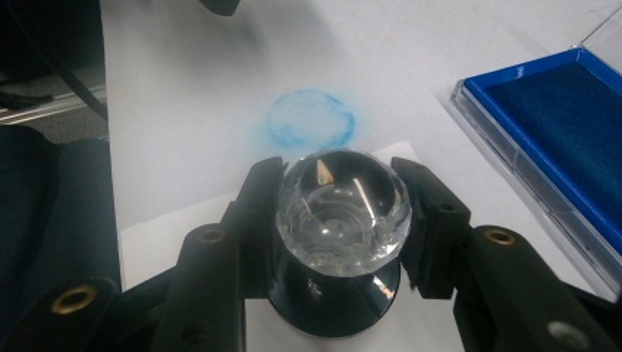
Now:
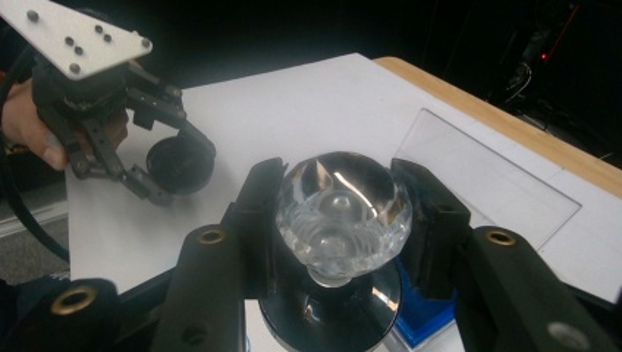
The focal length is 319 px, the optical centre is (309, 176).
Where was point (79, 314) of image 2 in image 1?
on the gripper
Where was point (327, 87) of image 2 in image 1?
out of view
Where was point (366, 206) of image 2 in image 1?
moved
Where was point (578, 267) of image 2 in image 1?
out of view
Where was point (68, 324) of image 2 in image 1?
on the gripper
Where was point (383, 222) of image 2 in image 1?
moved
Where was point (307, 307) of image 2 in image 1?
moved
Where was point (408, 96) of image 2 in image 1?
out of view
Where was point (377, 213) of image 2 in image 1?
moved
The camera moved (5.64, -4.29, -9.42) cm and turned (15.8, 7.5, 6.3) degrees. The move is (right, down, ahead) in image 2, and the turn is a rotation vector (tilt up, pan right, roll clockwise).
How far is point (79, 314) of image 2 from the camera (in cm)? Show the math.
In image 1: it moves with the camera, so can't triangulate
Depth by eye ~ 5.4 cm
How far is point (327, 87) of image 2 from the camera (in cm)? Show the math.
In image 1: out of view, so can't triangulate
Depth by eye ~ 50.7 cm
